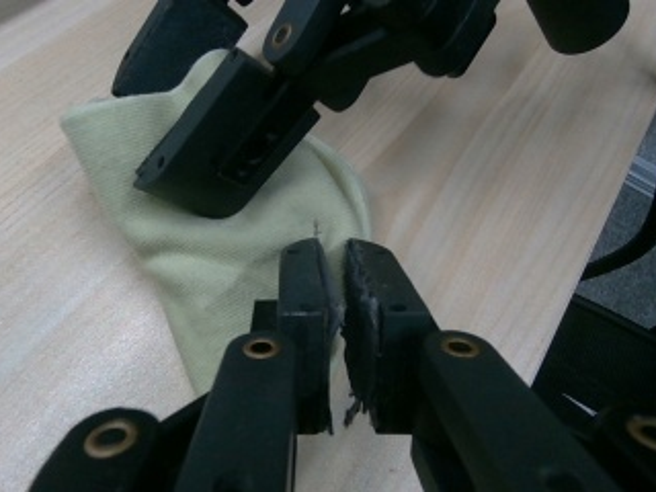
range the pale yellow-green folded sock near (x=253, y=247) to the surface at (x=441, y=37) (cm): 6.2
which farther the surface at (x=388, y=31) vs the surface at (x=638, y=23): surface at (x=638, y=23)
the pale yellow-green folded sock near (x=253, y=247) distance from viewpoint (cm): 9.9
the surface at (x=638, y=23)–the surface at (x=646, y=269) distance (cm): 104.9
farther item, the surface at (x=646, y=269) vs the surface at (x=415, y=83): surface at (x=646, y=269)
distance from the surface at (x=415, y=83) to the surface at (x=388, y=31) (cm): 8.2
